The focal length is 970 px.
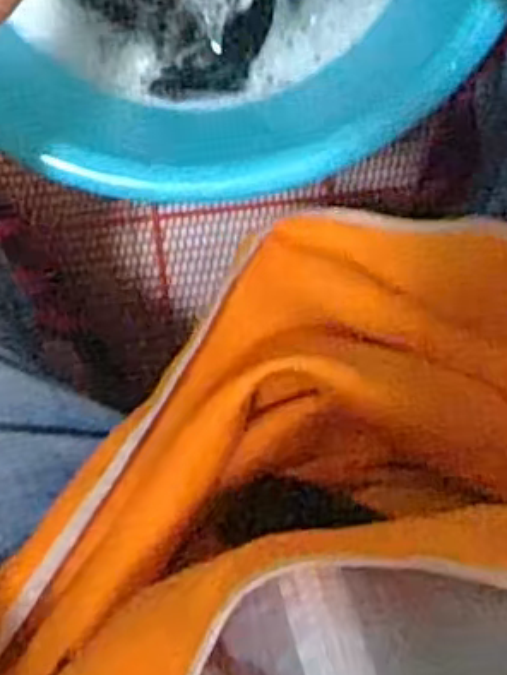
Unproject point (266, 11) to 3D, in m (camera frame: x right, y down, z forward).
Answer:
(0.007, -0.188, 0.541)

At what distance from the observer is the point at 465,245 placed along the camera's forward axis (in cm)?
41.2

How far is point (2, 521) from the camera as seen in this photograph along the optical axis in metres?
0.409

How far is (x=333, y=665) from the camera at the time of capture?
24.6cm

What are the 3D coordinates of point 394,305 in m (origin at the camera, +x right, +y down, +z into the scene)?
(0.061, -0.015, 0.422)

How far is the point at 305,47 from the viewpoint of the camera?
546 mm

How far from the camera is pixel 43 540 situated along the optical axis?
1.311 ft

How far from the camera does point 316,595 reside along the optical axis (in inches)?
10.11

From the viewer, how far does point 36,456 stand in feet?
1.382

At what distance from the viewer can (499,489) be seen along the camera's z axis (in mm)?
409

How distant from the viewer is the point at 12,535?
1.348 ft

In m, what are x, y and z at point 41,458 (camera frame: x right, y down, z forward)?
(-0.088, 0.048, 0.422)
